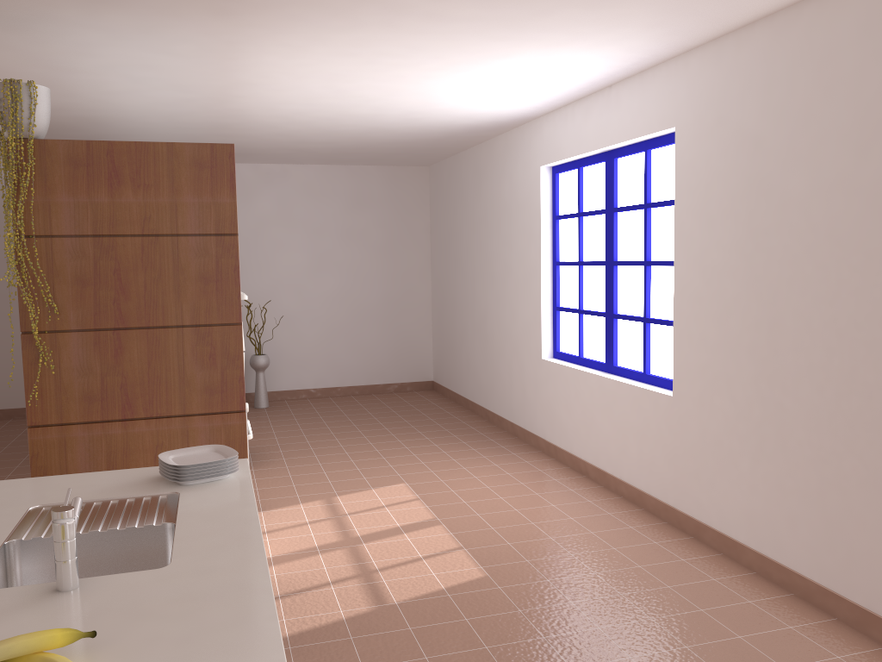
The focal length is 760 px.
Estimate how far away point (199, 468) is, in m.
2.426
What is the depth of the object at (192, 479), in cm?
243.7
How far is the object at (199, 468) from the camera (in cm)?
243.5
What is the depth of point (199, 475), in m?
2.428
